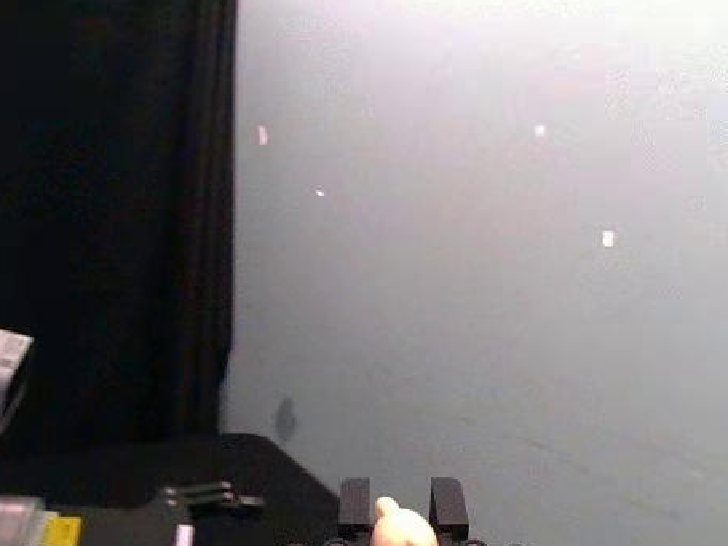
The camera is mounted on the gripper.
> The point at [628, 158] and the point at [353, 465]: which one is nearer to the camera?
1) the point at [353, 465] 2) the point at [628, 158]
2
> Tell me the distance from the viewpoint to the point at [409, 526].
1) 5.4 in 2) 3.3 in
1
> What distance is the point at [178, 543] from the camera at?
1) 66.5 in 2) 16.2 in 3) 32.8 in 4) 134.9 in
2
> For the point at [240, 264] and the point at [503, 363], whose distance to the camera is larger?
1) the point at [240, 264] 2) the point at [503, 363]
1
